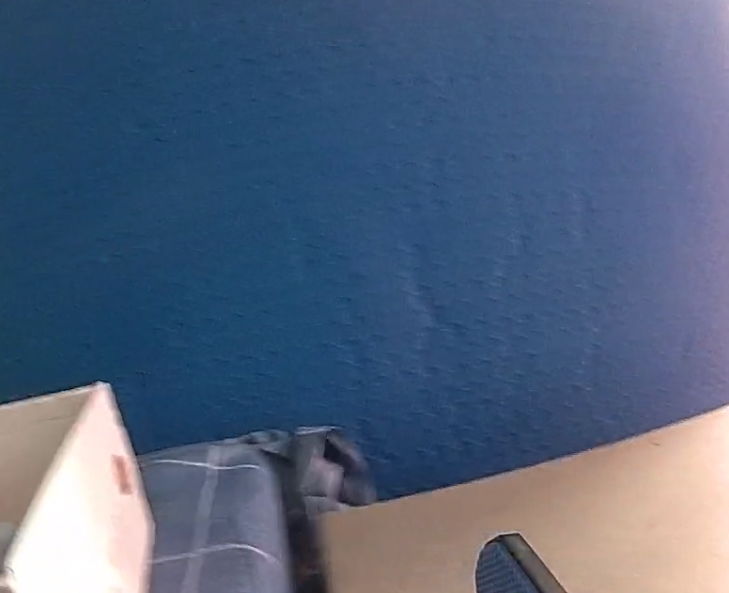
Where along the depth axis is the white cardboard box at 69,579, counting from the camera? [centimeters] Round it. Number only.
19
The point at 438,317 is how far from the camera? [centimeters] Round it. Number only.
56
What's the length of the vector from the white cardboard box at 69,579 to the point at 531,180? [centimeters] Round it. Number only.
52
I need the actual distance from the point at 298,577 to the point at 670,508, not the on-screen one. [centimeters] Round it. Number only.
28
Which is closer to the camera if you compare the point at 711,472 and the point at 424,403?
point at 711,472
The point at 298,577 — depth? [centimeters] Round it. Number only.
38
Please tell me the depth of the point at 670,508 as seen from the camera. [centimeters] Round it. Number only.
35
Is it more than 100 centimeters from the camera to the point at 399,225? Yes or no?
No
